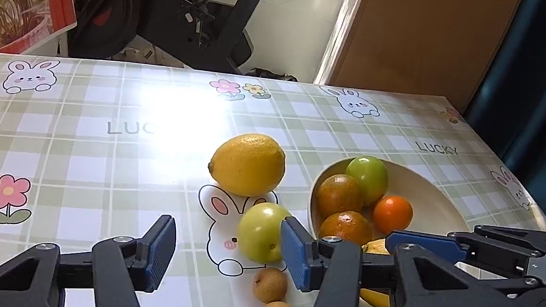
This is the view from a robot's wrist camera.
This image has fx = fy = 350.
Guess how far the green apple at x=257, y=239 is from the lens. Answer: 240mm
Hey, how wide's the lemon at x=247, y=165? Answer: 63mm
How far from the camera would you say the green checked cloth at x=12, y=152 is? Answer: 286mm
